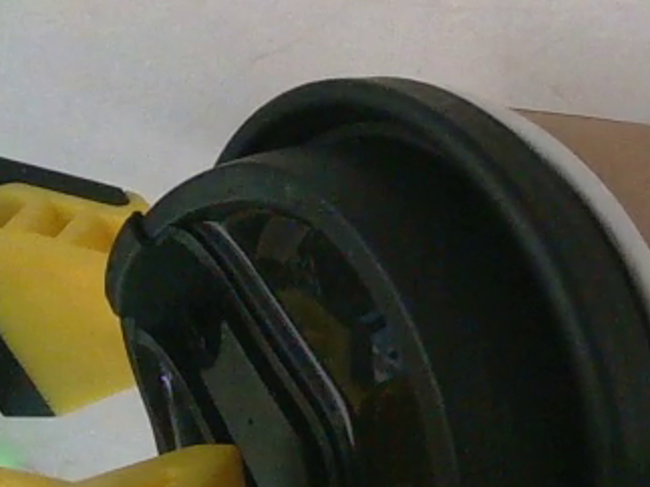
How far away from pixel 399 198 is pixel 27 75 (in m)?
0.33

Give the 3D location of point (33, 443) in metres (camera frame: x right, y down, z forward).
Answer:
(-0.150, 0.104, 0.444)

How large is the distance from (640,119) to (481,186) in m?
0.11

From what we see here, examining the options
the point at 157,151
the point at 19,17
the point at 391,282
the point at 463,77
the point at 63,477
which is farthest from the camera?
the point at 63,477

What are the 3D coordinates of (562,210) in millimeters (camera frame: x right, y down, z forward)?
(26, -4, 83)

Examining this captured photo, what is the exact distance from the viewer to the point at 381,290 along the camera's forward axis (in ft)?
0.27

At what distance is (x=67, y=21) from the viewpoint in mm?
346

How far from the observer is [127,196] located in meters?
0.19

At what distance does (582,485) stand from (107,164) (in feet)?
0.95

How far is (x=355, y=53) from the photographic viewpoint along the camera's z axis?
0.763ft

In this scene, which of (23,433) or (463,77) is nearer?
(463,77)

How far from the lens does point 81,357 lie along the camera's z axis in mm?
188

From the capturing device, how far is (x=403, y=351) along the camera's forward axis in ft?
0.26

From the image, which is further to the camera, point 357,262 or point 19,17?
point 19,17

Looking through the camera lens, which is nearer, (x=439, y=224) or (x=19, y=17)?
(x=439, y=224)

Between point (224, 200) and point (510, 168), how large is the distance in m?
0.04

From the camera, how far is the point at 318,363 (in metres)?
0.09

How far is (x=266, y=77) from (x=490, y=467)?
20.3cm

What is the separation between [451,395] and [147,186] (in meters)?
0.26

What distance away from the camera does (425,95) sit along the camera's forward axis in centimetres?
9.4

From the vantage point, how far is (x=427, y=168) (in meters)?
0.09

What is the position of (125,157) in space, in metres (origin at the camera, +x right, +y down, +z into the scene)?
(-0.079, -0.035, 0.332)

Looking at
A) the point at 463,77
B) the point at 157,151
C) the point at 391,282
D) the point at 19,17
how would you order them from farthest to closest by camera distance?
the point at 19,17 > the point at 157,151 > the point at 463,77 > the point at 391,282
